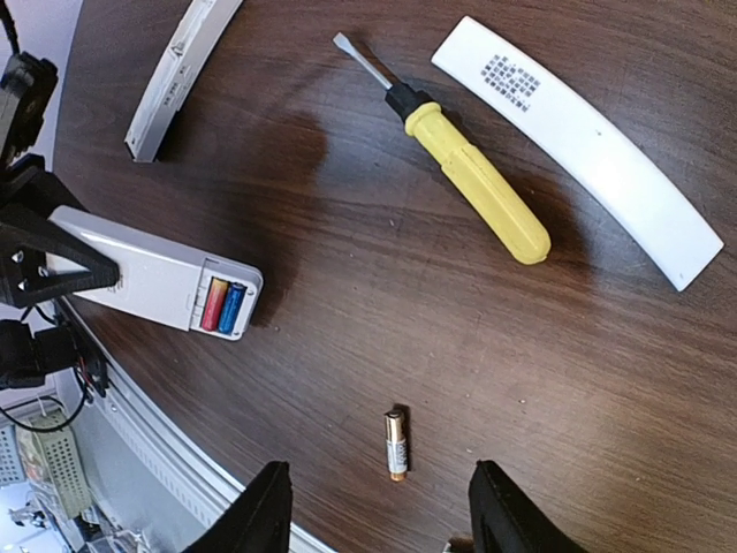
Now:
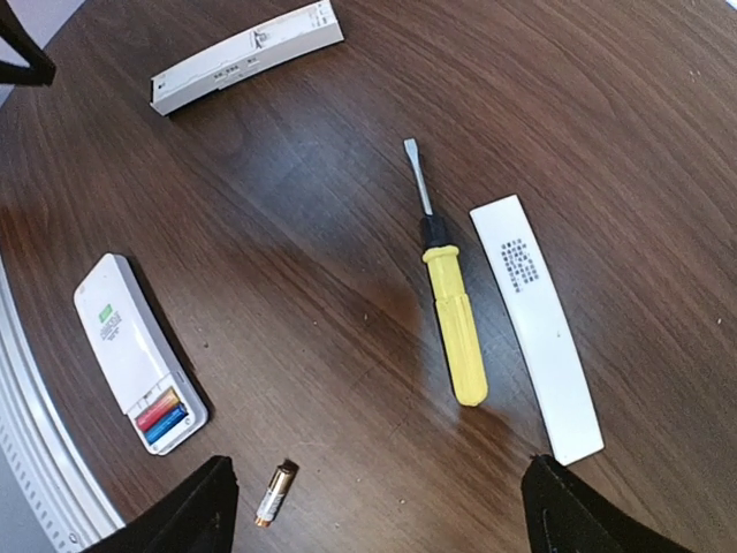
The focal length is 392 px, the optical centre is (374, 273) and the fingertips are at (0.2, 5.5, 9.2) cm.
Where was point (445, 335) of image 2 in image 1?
[470, 198]
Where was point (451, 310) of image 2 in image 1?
[460, 168]
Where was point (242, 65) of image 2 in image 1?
[178, 79]
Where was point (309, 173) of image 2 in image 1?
[278, 125]
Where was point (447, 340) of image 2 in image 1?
[474, 203]
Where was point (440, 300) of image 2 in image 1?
[444, 163]
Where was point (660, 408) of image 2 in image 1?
out of view
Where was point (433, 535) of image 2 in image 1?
[572, 426]
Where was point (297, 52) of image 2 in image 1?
[215, 35]
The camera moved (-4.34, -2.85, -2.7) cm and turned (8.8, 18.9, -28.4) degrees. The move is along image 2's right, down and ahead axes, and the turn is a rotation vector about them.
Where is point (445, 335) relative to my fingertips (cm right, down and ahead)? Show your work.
In image 1: (470, 198)
Lens distortion: small
Without the rotation = (470, 198) rotated by (-8.8, -18.9, 28.4) degrees = (352, 280)
Disparity in x = 352 - 445 = -93 px
Pixels from centre = 352 - 374 = -22 px
Depth = (focal length * move right - pixels from centre * move ahead) / disparity = (392 * (-4.34) - (-22) * (-2.7)) / (-93) = (-1701.28 - 59.4) / (-93) = -1760.68 / (-93) = 18.9 cm
Right of the camera = (x - centre x) * depth / focal length = (445 - 374) * 18.9 / 392 = 3.4 cm
Down from the camera = (y - centre y) * depth / focal length = (335 - 273) * 18.9 / 392 = 3.0 cm
From the fingertips = (right, down, depth) - fingertips = (3.4, 3.0, 18.9) - (0.2, 5.5, 9.2) = (3.2, -2.5, 9.7) cm
Would the fingertips close on that exact spot? no
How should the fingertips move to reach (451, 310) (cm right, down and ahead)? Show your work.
In image 1: (460, 168)
Lens distortion: small
Without the rotation = (460, 168) rotated by (-8.8, -18.9, 28.4) degrees = (357, 250)
Disparity in x = 357 - 451 = -94 px
Pixels from centre = 357 - 374 = -17 px
Depth = (focal length * move right - pixels from centre * move ahead) / disparity = (392 * (-4.34) - (-17) * (-2.7)) / (-94) = (-1701.28 - 45.9) / (-94) = -1747.18 / (-94) = 18.6 cm
Right of the camera ≈ 3.8 cm
Down from the camera ≈ 1.8 cm
From the fingertips = (right, down, depth) - fingertips = (3.8, 1.8, 18.6) - (0.2, 5.5, 9.2) = (3.6, -3.7, 9.4) cm
Would the fingertips close on that exact spot? no
